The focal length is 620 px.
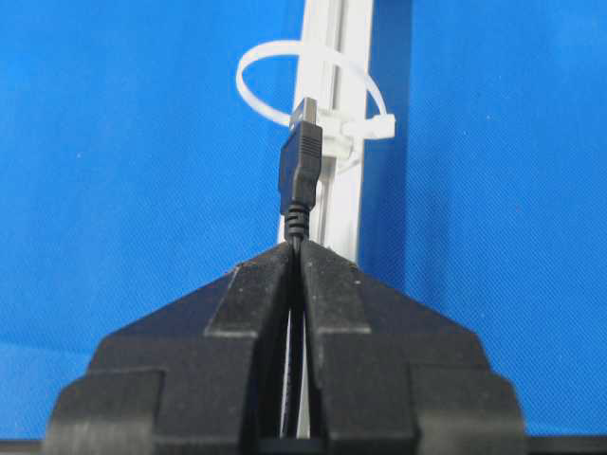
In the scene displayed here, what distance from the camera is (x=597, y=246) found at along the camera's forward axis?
0.260 metres

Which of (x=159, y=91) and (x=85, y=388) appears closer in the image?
(x=85, y=388)

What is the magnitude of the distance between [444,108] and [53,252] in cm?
18.1

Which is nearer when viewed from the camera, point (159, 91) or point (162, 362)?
point (162, 362)

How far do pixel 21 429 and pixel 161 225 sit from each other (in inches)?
3.59

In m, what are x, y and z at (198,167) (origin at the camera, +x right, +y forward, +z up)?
(-0.043, 0.264, 0.030)

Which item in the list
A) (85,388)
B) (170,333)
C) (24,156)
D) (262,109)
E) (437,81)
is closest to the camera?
(85,388)

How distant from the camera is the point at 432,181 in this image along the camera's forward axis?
0.880 feet

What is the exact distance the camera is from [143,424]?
6.8 cm

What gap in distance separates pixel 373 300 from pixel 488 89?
0.215 metres

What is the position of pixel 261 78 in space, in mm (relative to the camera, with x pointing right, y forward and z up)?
(-18, 285, 73)

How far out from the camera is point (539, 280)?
252 mm

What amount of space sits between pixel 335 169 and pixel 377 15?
0.363ft

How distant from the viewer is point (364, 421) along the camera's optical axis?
7.4 centimetres

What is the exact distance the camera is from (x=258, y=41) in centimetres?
29.4

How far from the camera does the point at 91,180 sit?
259mm

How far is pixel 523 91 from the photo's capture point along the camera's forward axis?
0.291 meters

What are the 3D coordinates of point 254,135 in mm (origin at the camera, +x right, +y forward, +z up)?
(-20, 272, 45)

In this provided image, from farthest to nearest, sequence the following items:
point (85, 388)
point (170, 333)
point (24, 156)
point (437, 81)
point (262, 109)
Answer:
point (437, 81) → point (24, 156) → point (262, 109) → point (170, 333) → point (85, 388)

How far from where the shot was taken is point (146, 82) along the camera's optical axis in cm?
28.0

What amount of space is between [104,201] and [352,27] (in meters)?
0.129

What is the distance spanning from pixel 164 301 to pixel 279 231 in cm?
5.3
